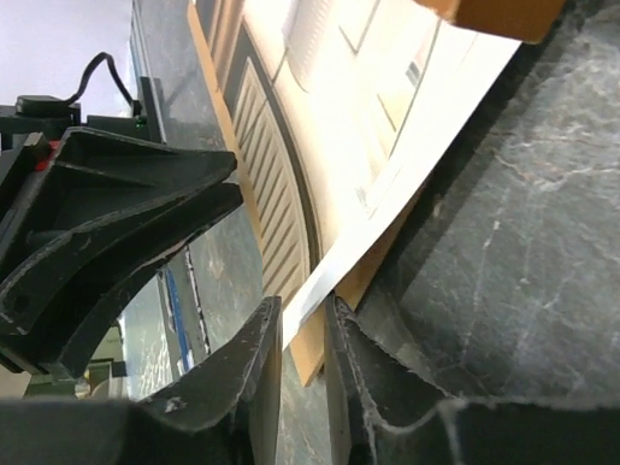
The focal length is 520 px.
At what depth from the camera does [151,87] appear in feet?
1.923

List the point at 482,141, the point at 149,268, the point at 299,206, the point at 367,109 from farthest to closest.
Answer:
the point at 149,268
the point at 299,206
the point at 367,109
the point at 482,141

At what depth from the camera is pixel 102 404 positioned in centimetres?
3.4

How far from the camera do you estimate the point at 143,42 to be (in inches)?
25.11

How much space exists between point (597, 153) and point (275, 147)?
143 millimetres

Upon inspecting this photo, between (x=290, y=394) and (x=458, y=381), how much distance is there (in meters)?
0.109

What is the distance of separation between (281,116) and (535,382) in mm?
144

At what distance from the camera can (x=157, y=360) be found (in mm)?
549

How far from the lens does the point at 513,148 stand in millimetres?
106

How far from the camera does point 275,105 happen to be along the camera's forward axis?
0.709 ft

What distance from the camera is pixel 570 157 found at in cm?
9.4

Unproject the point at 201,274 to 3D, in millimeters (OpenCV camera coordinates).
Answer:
(-76, 29, 363)

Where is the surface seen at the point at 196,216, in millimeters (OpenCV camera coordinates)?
(-54, -8, 249)

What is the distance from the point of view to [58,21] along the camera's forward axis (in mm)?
741

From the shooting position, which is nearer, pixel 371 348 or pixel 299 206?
pixel 371 348

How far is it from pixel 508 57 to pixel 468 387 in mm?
71

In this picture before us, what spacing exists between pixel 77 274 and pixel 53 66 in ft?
2.209

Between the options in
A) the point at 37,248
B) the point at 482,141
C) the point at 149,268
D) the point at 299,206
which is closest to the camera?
the point at 482,141

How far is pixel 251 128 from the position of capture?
9.61 inches

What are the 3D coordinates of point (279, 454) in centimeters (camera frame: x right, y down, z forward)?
(-1.3, 9.9, 22.8)

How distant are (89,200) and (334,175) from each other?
125mm

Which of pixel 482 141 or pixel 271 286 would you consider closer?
pixel 482 141

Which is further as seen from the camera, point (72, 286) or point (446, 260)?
point (72, 286)
